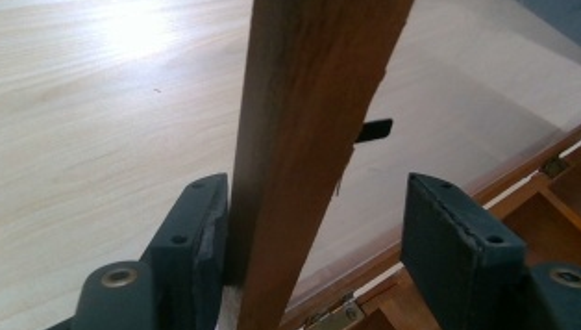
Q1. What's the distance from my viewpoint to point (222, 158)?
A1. The photo places point (222, 158) at a depth of 24.8 cm.

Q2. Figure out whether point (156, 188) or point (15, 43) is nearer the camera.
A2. Checking point (15, 43) against point (156, 188), the one with less depth is point (156, 188).

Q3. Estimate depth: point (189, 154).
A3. In camera coordinates, point (189, 154) has a depth of 24.4 cm.

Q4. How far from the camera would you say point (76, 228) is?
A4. The distance between the lens and point (76, 228) is 19.8 cm.

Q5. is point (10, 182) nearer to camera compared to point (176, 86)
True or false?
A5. true

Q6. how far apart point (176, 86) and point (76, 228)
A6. Straight-line distance, point (176, 86) to point (76, 228): 12.0 cm.

